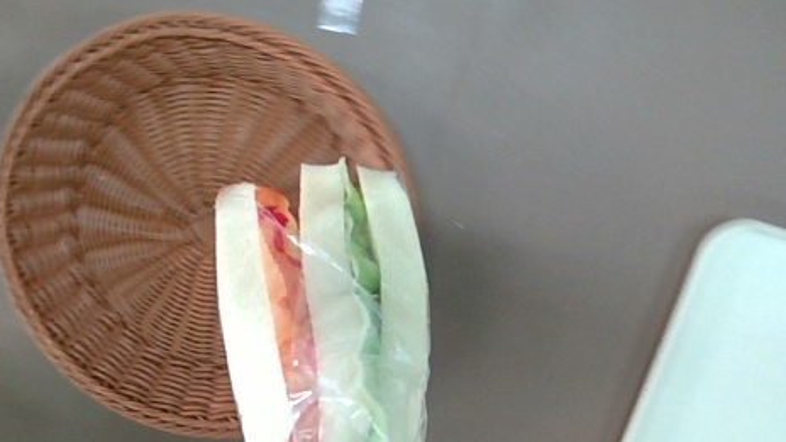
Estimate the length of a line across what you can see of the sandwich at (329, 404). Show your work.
Real size ≈ 4.0 cm
Opposite edges: (238, 413), (425, 396)
Size in the image = sqrt((425 - 238)^2 + (413 - 396)^2) = 188 px
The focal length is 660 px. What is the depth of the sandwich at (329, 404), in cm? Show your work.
Distance from the camera = focal length * real size / size in the image = 660 * 4.0 / 188 = 14.0 cm
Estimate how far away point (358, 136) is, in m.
0.43
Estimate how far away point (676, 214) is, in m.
0.48
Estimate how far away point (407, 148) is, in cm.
48.1
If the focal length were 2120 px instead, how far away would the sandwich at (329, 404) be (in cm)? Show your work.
Distance from the camera = focal length * real size / size in the image = 2120 * 4.0 / 188 = 45.1 cm
